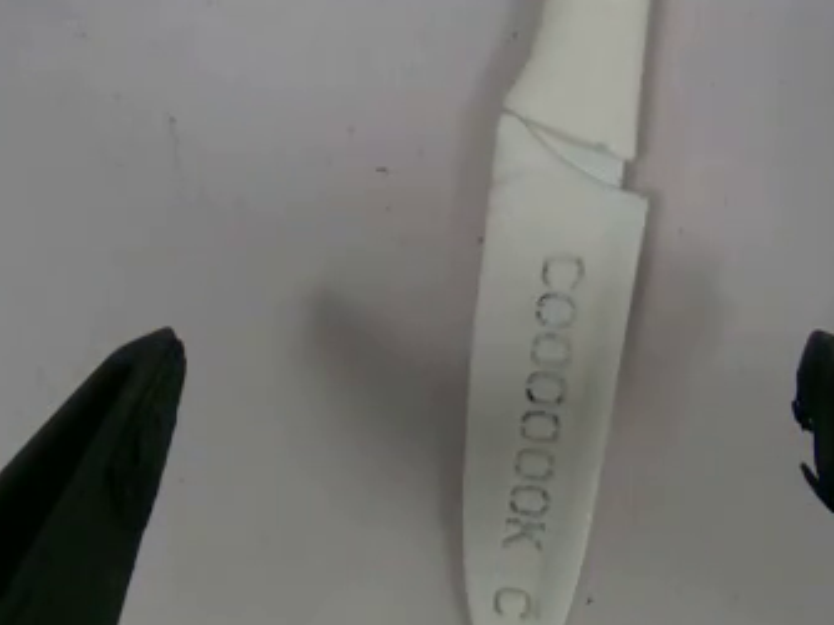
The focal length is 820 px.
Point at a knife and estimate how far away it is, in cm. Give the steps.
Location: (563, 217)
Opposite edges: (476, 311), (626, 328)
Span in the image = √((626 − 476)² + (328 − 311)²) = 151 px
True span ≈ 2.8 cm
Depth = focal length × true span ÷ span in the image = 820 × 2.8 ÷ 151 = 15.2 cm
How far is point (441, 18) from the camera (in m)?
0.149
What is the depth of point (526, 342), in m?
0.151
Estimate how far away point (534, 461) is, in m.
0.157
